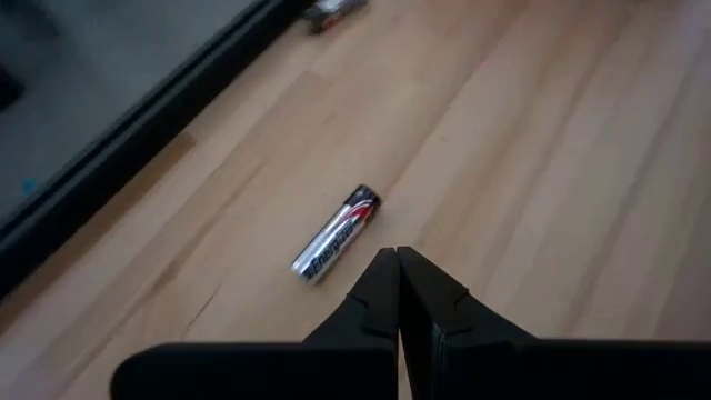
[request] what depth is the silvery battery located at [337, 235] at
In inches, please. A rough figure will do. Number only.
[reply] 6
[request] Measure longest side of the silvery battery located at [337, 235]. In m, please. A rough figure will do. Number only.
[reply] 0.05
